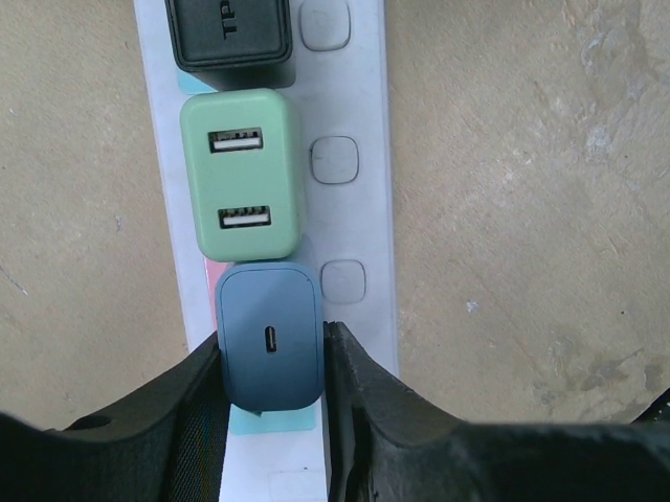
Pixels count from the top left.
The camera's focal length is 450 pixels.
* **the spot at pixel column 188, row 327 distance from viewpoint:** 18.7 cm
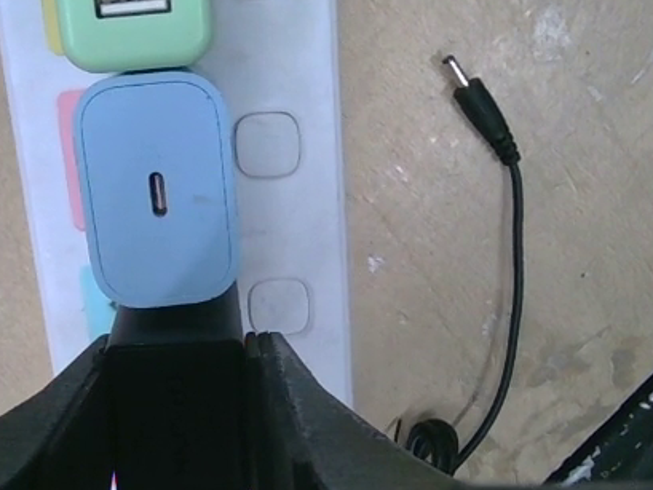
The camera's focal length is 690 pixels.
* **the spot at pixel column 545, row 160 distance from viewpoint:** 20.8 cm
